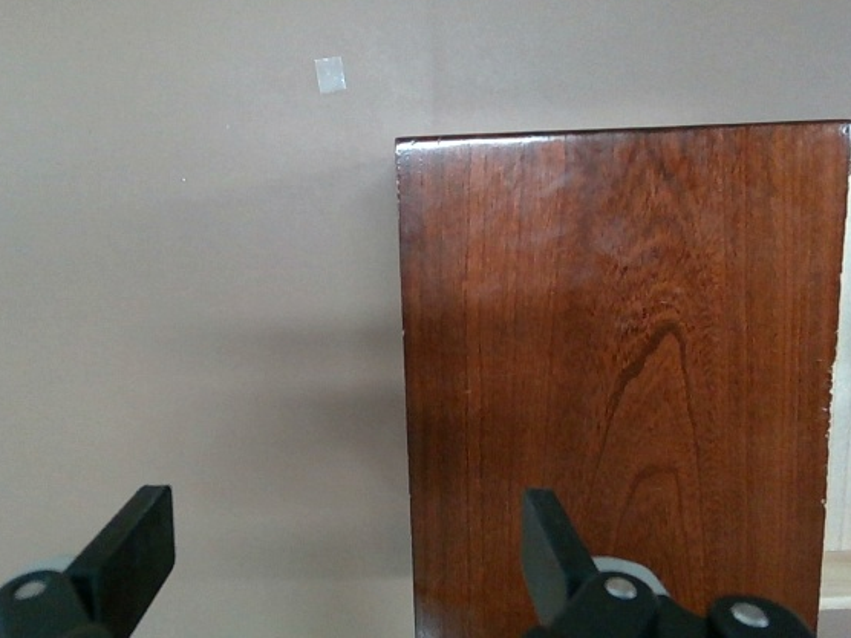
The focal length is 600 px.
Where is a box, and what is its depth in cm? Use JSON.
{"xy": [619, 380], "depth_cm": 35.0}
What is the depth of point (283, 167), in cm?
54.3
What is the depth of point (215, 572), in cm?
60.6
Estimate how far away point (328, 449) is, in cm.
58.3
